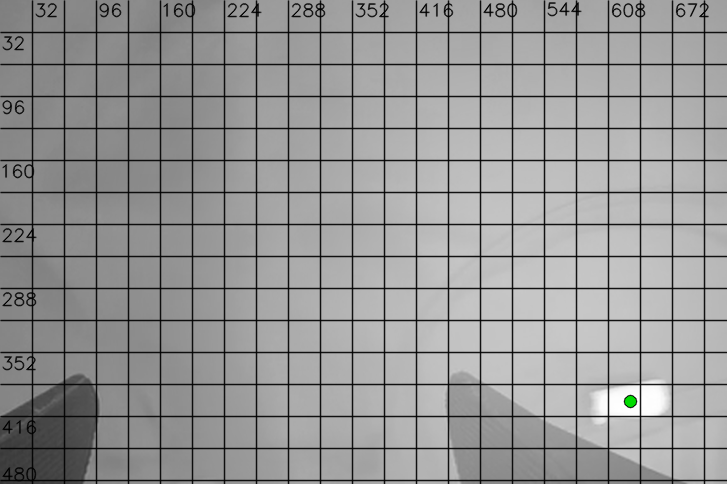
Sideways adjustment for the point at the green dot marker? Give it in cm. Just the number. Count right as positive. 12.9
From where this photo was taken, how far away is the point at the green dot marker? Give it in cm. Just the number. 23.5
